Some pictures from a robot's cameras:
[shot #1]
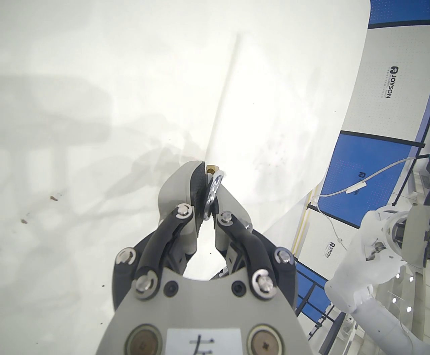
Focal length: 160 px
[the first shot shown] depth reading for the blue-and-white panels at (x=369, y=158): 2.35m
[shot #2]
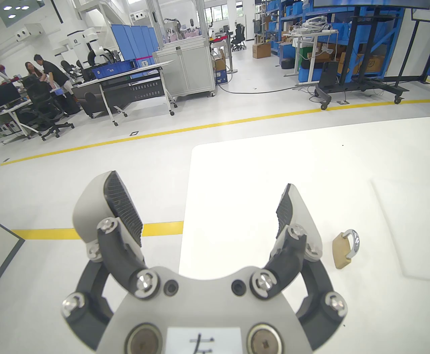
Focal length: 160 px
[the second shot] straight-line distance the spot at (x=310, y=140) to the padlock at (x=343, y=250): 0.32m
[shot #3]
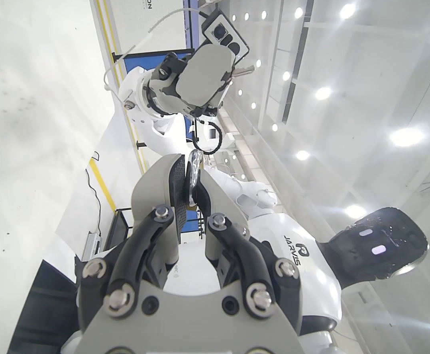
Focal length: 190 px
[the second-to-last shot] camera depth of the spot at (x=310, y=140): 0.45m
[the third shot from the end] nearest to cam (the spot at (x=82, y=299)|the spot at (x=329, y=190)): the spot at (x=82, y=299)
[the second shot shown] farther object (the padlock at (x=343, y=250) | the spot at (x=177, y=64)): the spot at (x=177, y=64)
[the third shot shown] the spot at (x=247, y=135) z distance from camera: 7.17m
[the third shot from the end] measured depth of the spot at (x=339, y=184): 2.70m
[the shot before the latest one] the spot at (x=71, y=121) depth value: 3.66m
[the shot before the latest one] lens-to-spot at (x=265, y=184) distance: 0.37m
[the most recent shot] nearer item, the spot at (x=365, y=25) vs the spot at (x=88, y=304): the spot at (x=88, y=304)
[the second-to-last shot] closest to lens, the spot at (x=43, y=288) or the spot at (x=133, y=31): the spot at (x=43, y=288)
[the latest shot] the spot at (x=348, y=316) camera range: 4.00m
